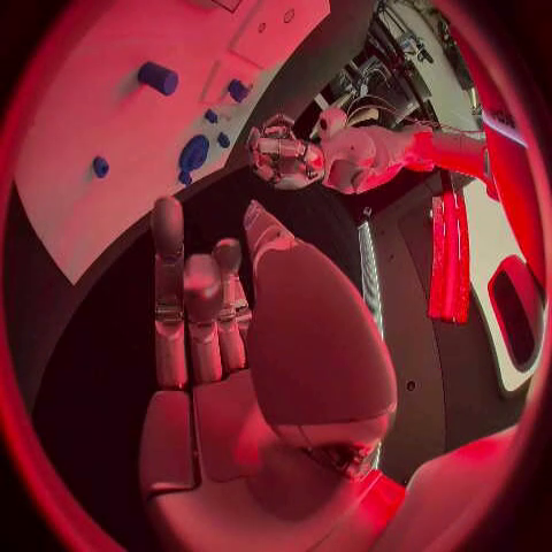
what is the distance from camera to the spot at pixel [383, 207] minus the distance to the spot at pixel [393, 232]
Report lengths in centimeters.
Answer: 34.2 cm
Which is closer to where the photo was taken from, the spot at pixel [255, 120] or the spot at pixel [160, 168]?
Answer: the spot at pixel [160, 168]
From the camera, how far is the spot at pixel [229, 106]? Report lengths in centimeters.
Answer: 20.0 cm
what's the real distance the spot at pixel [255, 120] to the spot at pixel [181, 140]
Report lengths in centimeters.
Answer: 22.9 cm
